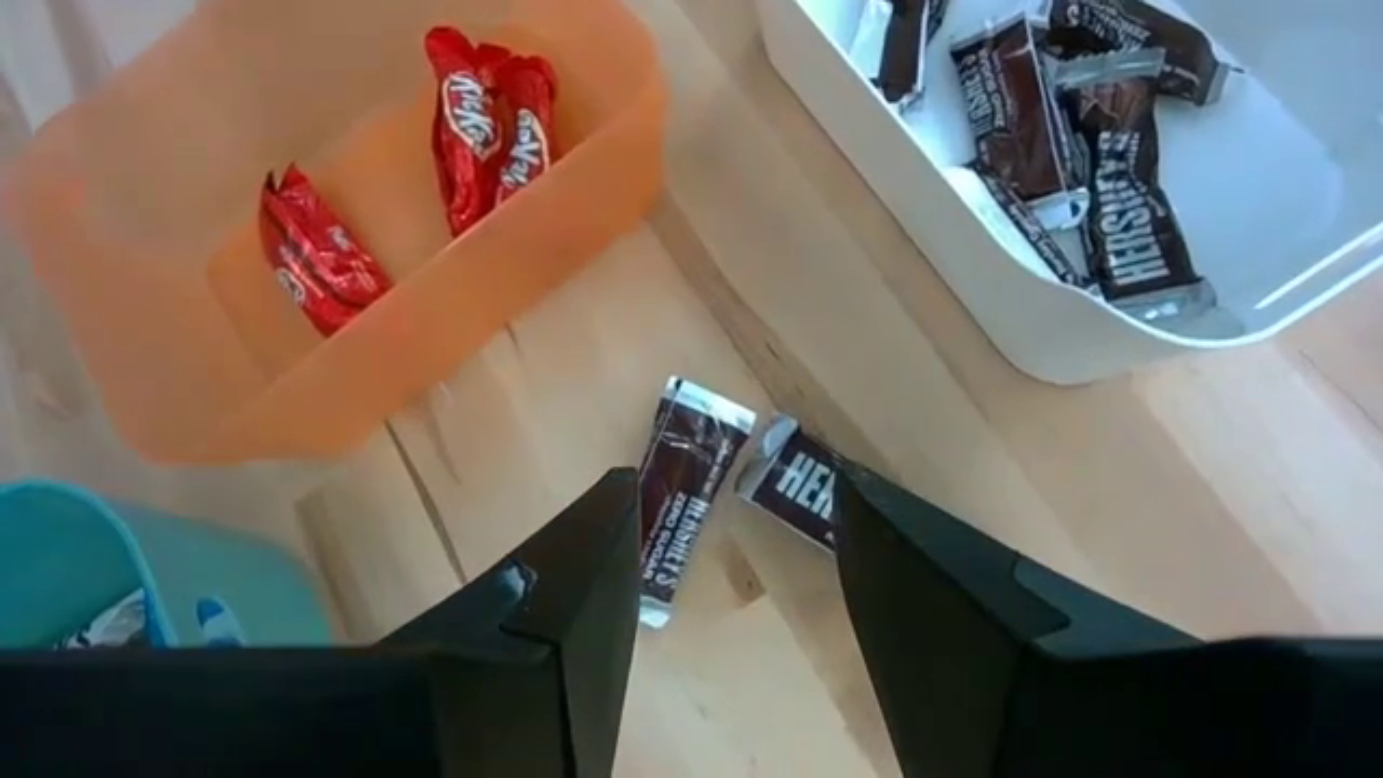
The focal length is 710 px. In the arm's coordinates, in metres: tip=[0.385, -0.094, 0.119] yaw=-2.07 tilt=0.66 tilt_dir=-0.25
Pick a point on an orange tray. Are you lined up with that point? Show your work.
Orange tray: at (282, 83)
Where the gripper would land if lowered vertically: (793, 542)
Gap right in the picture ~ -0.171 m
Gap up in the picture ~ 0.156 m
Picture right, in the arm's axes = (cos(yaw), sin(yaw)) = (cos(-2.07), sin(-2.07)) = (-0.479, -0.878)
Picture up, in the arm's axes = (-sin(yaw), cos(yaw)) = (0.878, -0.479)
Move = gap right * picture right + gap up * picture up = -0.171 * (-0.479, -0.878) + 0.156 * (0.878, -0.479) = (0.219, 0.075) m
New position = tip + move = (0.385, -0.094) + (0.219, 0.075) = (0.604, -0.019) m
Length of the move = sqrt(0.219**2 + 0.075**2) = 0.231 m
Lined up (within 0.02 m)? 0.231 >= 0.02, so no
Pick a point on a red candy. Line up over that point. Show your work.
Red candy: at (467, 130)
Where the gripper would land if lowered vertically: (793, 542)
Gap right in the picture ~ -0.104 m
Gap up in the picture ~ 0.137 m
Picture right, in the arm's axes = (cos(yaw), sin(yaw)) = (cos(-2.07), sin(-2.07)) = (-0.479, -0.878)
Picture up, in the arm's axes = (-sin(yaw), cos(yaw)) = (0.878, -0.479)
Move = gap right * picture right + gap up * picture up = -0.104 * (-0.479, -0.878) + 0.137 * (0.878, -0.479) = (0.170, 0.026) m
New position = tip + move = (0.385, -0.094) + (0.170, 0.026) = (0.555, -0.068) m
Length of the move = sqrt(0.170**2 + 0.026**2) = 0.172 m
Lined up before moving (within 0.02 m)? 0.172 >= 0.02, so no
